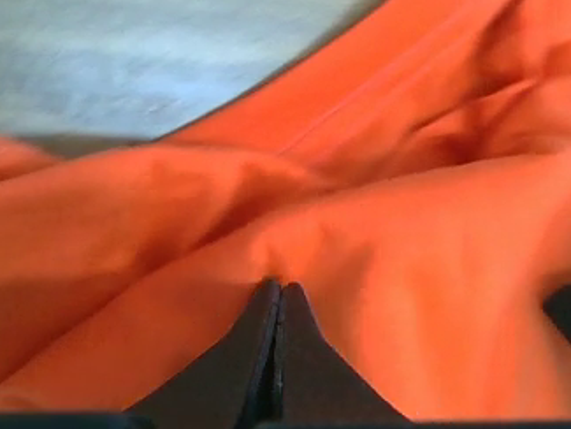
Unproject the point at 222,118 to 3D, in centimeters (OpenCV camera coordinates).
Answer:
(-1.6, -2.4, 17.6)

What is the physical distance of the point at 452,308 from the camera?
184 millimetres

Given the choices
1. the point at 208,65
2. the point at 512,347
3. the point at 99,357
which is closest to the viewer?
the point at 99,357

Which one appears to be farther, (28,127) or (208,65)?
(208,65)

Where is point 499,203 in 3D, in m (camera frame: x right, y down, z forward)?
(0.059, -0.003, 0.187)

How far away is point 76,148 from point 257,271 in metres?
0.050

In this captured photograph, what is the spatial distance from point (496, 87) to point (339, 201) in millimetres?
83

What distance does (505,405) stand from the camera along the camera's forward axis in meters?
0.208

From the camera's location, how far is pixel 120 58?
16.0 cm

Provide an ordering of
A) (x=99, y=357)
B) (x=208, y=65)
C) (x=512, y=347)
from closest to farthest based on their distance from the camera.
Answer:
(x=99, y=357)
(x=208, y=65)
(x=512, y=347)

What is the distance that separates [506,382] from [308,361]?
0.427 feet

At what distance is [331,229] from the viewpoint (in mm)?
162

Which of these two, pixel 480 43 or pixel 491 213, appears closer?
pixel 491 213

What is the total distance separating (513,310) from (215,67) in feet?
0.379

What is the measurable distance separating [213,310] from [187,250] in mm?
21

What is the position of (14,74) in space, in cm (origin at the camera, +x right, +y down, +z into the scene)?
(-5.8, -3.0, 14.8)

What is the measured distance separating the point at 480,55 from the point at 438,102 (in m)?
0.021

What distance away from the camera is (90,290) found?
0.153 m

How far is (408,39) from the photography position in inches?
7.81

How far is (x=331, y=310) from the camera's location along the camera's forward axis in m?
0.161

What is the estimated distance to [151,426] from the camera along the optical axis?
76mm

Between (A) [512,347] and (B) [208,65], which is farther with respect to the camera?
(A) [512,347]

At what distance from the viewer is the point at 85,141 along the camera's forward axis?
0.522 feet
